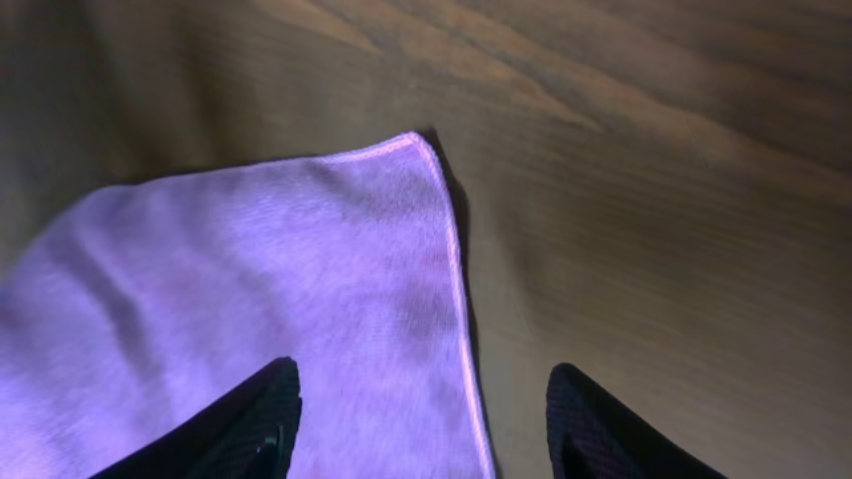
| distance from fingertips to the purple microfibre cloth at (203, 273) | 6 in |
